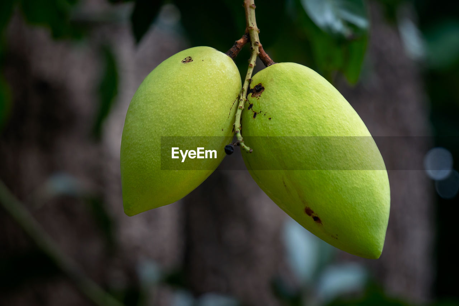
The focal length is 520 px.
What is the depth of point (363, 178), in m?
0.268
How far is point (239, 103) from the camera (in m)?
0.289
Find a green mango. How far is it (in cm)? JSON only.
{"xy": [316, 159], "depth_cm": 26.7}
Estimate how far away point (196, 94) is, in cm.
27.6
